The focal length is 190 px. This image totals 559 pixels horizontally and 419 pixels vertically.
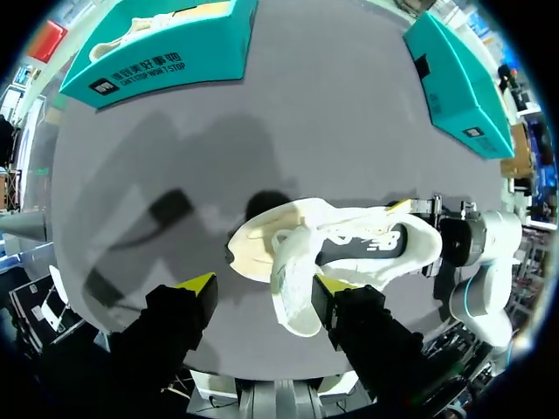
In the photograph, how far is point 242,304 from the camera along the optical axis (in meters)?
0.277

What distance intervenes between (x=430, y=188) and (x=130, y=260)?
0.605m

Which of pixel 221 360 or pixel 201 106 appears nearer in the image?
pixel 201 106

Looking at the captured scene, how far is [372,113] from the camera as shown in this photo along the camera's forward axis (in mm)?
256

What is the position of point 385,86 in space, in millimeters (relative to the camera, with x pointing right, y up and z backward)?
(218, 237, -250)

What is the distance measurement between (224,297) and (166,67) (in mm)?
381

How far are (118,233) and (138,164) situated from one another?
14.0 cm

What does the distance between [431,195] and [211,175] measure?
0.410 meters

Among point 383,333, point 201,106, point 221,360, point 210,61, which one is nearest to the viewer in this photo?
point 383,333

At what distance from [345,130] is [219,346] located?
456 mm

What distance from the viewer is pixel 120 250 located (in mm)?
264

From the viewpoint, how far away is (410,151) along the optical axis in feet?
0.864

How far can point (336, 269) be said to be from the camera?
0.760 ft

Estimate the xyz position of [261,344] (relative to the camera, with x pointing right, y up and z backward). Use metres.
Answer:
(-0.022, -0.260, -0.285)

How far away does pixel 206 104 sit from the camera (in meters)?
0.249

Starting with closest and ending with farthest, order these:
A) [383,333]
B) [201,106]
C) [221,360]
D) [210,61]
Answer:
[383,333]
[210,61]
[201,106]
[221,360]

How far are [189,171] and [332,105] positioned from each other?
24.8 centimetres

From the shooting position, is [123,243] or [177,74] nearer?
[177,74]

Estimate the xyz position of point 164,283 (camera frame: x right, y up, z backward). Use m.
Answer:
(-0.194, -0.134, -0.272)

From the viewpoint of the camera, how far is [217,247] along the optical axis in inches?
10.58

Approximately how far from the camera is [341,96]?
0.828 ft

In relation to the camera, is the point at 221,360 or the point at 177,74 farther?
the point at 221,360

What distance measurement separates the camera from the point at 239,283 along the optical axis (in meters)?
0.274
